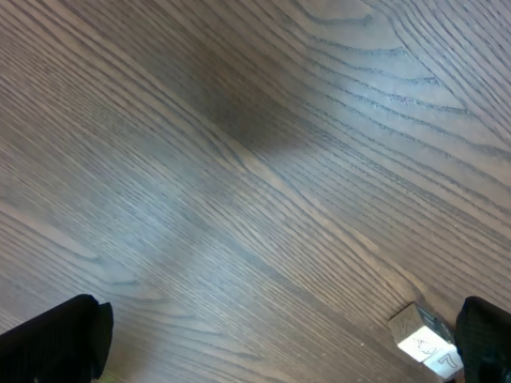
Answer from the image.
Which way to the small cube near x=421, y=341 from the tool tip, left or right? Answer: Right.
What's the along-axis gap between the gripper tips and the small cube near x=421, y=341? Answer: 132 mm.
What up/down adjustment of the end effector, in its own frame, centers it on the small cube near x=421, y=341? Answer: 164 mm down.
